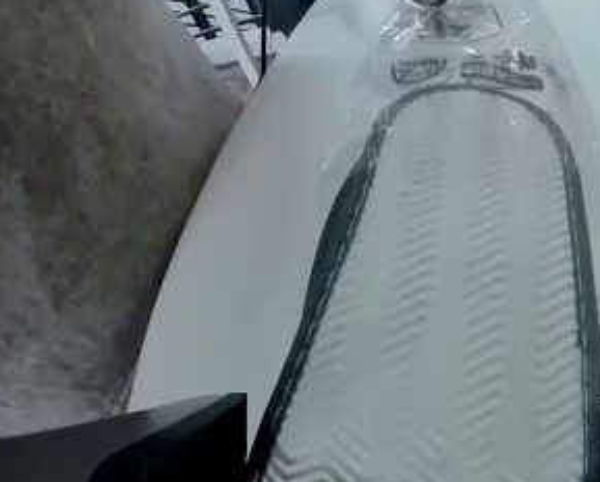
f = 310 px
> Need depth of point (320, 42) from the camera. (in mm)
264 millimetres.
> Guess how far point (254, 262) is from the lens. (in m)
0.170 metres.
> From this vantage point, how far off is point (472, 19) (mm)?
207 millimetres.
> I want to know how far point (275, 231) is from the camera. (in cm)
17.4 centimetres.
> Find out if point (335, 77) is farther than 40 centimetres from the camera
No.
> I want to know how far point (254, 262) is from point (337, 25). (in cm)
24.7 centimetres.
